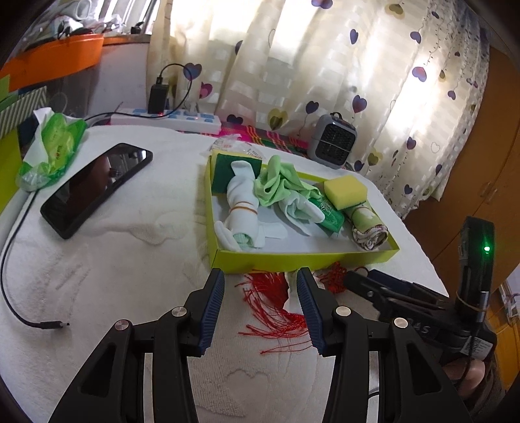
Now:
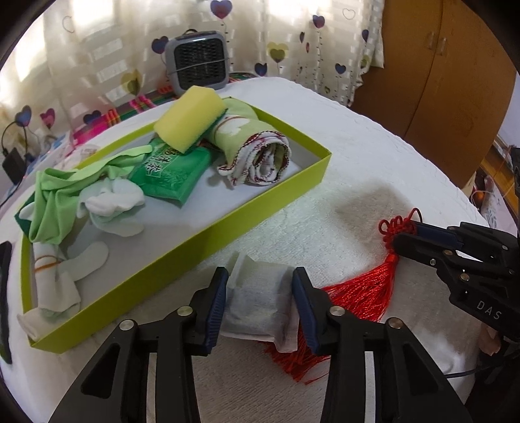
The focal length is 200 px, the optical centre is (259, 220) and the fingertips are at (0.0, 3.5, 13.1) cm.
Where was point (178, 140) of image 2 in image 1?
[341, 203]
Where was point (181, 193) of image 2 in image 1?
[338, 230]
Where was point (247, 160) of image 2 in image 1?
[371, 234]
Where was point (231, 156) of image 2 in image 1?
[364, 228]
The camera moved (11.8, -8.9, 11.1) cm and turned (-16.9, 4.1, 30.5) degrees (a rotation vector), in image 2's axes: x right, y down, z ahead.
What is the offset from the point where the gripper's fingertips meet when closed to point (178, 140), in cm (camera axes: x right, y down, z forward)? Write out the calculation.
Match in image 1: (341, 203)
Lens distortion: too large to triangulate
Depth ≈ 14.8 cm
Right of the camera ≈ -6.7 cm
Down from the camera ≈ -6.7 cm
From the fingertips = (right, down, depth) − fingertips = (-6.7, -6.7, 14.8) − (0.0, 3.5, 13.1) = (-6.7, -10.2, 1.7) cm
Is that point where the fingertips would close? no
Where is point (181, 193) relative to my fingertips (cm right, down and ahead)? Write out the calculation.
Match in image 1: (338, 230)
Lens distortion: too large to triangulate
Depth ≈ 13.8 cm
Right of the camera ≈ -5.7 cm
Down from the camera ≈ -2.0 cm
From the fingertips = (right, down, depth) − fingertips = (-5.7, -2.0, 13.8) − (0.0, 3.5, 13.1) = (-5.7, -5.5, 0.7) cm
Is that point where the fingertips would close? no
